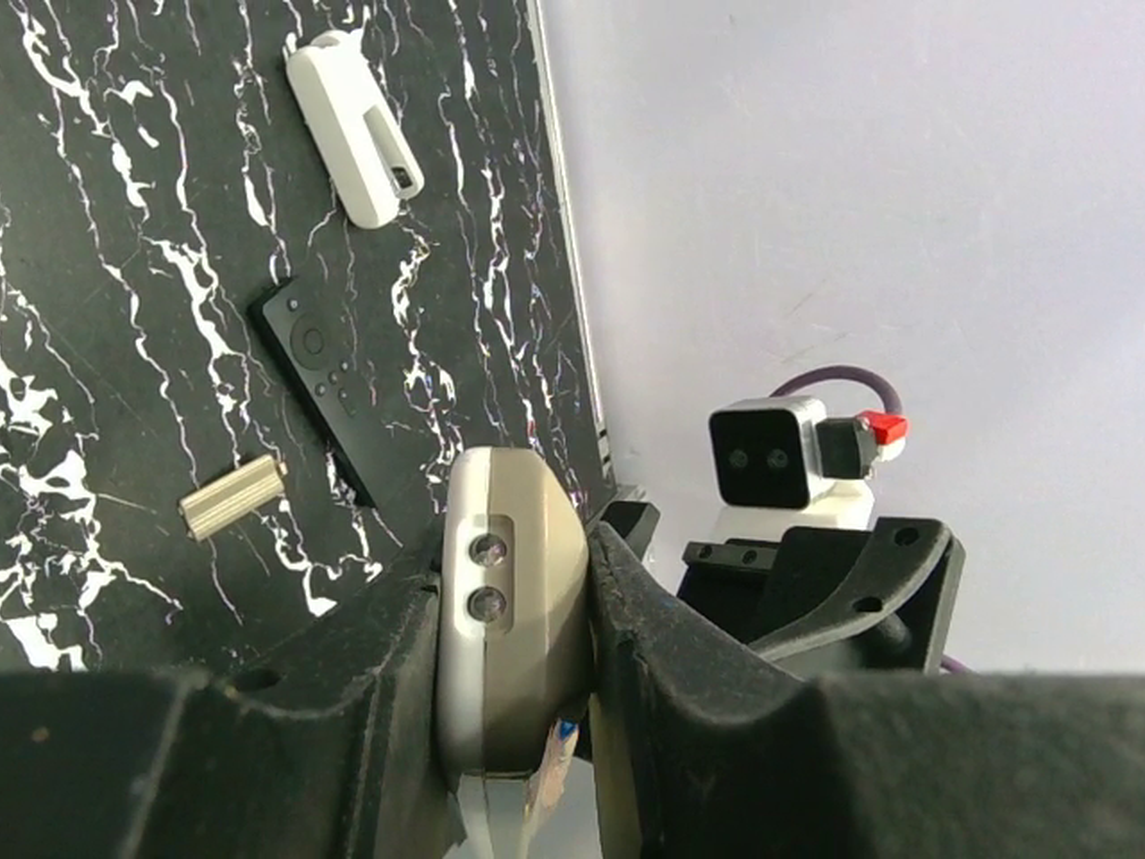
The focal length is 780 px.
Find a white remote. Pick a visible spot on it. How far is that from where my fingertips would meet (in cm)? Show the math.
Where the fingertips would meet: at (521, 529), depth ≈ 14.9 cm
White remote: at (351, 108), depth ≈ 44.3 cm
Forward = object depth - fingertip depth = 44.3 - 14.9 = 29.4 cm
Right of the fingertips ≈ -10.2 cm
Down from the fingertips ≈ -20.7 cm
Straight-line distance = √(forward² + right² + down²) = √(29.4² + (-10.2)² + (-20.7)²) = 37.4 cm
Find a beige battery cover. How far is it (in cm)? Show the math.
Pixel: (231, 496)
Edge pixels: (187, 523), (284, 466)
Size in the image = √((284 - 187)² + (523 - 466)²) = 113 px
True size ≈ 5.9 cm
Distance from the camera = focal length · true size / size in the image = 780 · 5.9 / 113 = 40.7 cm
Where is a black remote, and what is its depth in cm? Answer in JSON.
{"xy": [328, 367], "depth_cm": 45.0}
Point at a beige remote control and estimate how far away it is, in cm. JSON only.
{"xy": [510, 593], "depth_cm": 10.5}
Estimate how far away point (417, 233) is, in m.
0.537
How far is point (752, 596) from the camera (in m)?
0.288
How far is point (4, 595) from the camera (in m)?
0.314
